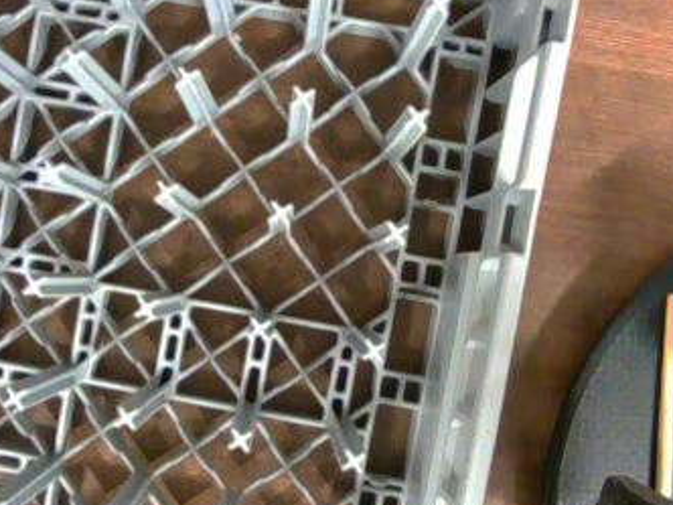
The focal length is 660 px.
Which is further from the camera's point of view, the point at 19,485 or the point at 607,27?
the point at 607,27

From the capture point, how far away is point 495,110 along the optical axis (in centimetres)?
40.0

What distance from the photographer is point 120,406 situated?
0.37 meters

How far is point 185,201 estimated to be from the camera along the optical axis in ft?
1.20

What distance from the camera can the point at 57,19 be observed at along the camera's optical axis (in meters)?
0.38

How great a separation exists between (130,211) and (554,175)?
0.25m

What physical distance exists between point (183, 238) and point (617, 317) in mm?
256

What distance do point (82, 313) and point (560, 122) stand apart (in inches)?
11.94

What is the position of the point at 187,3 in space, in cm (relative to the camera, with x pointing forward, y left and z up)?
(39.4, 9.0, 14.9)

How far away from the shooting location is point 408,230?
395 mm

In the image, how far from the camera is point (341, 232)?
39.4cm

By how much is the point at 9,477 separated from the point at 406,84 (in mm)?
332

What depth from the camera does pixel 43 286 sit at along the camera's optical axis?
36.1 centimetres

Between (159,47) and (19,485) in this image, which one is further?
(159,47)

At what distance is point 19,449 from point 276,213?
0.681 feet

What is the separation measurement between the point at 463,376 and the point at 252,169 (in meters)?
0.17

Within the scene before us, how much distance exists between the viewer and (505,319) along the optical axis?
301 millimetres

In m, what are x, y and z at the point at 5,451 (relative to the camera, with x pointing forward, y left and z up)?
(0.367, 0.196, -0.117)

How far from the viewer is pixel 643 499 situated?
0.09 m

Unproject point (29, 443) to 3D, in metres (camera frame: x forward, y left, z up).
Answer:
(0.374, 0.184, -0.114)
